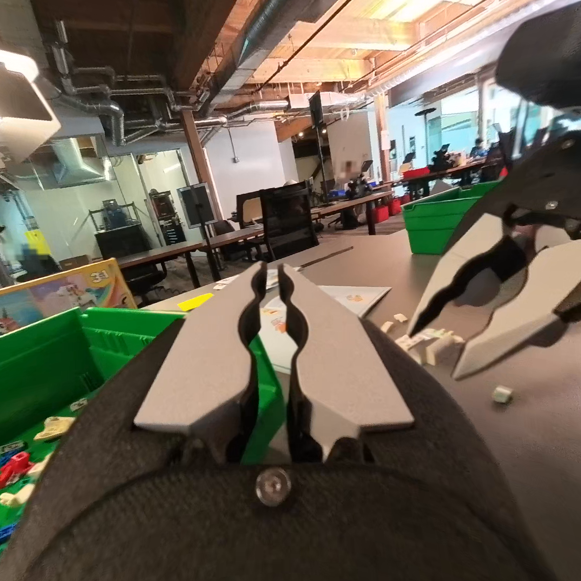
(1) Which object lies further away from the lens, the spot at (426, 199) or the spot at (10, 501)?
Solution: spot at (426, 199)
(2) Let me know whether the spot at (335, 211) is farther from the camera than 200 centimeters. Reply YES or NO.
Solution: YES
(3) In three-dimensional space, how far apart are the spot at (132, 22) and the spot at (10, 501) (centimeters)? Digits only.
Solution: 443.6
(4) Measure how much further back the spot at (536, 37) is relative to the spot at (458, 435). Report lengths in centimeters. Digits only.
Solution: 6.3
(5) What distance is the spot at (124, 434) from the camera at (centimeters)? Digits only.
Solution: 6.0
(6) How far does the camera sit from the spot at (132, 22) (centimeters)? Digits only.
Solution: 301.9
